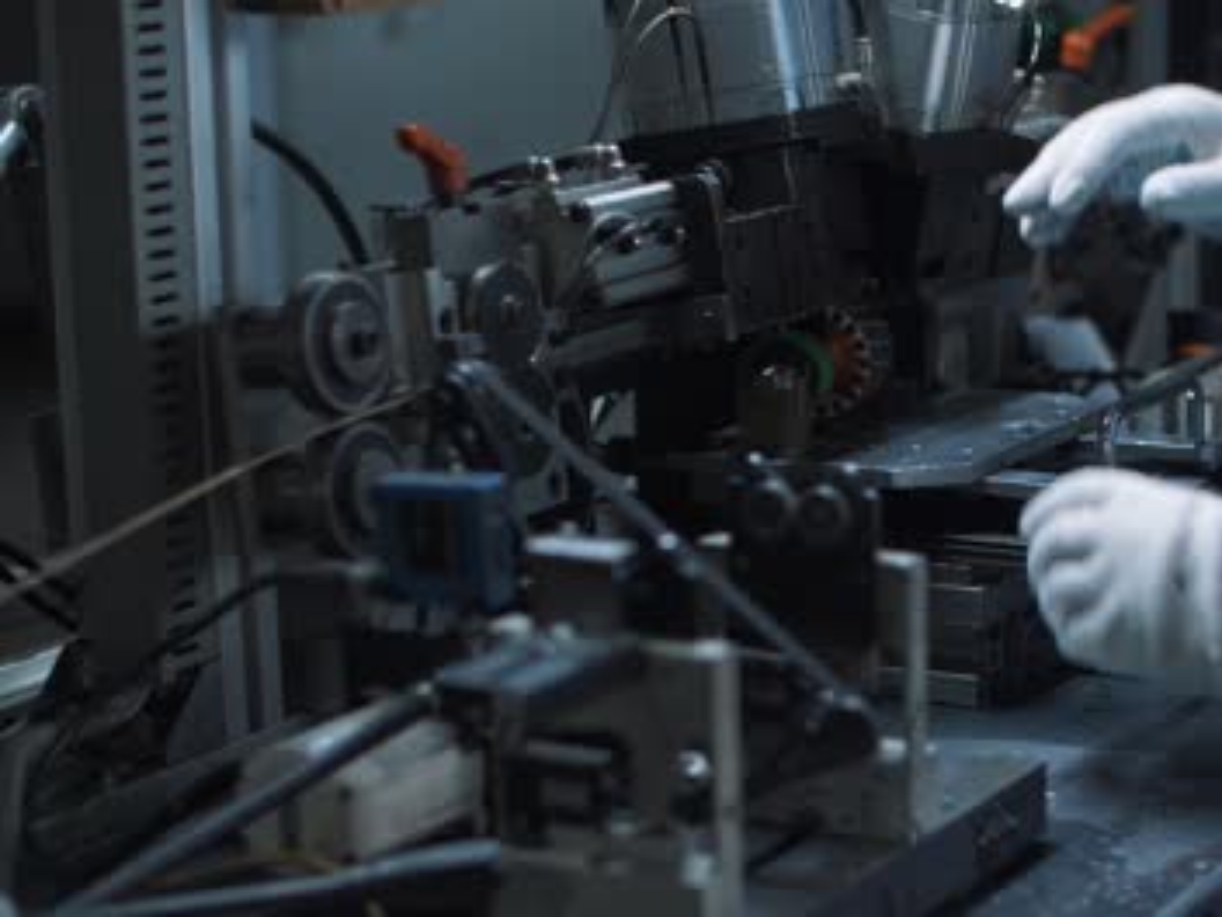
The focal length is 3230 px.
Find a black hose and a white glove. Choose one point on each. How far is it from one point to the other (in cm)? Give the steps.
Black hose: pixel (317, 189), depth ≈ 196.6 cm
White glove: pixel (1185, 168), depth ≈ 182.1 cm
Gap across the image ≈ 51.1 cm
Depth gap = 196.6 − 182.1 = 14.5 cm
Total distance = √(gap across the image² + depth gap²) = √(51.1² + 14.5²) = 53.1 cm
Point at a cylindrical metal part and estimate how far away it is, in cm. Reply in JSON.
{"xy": [321, 342], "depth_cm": 159.8}
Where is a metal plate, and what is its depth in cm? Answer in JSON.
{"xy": [966, 439], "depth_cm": 190.5}
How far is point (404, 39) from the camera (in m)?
2.323
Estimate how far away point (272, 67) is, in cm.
239.4
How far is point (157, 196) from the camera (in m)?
1.686
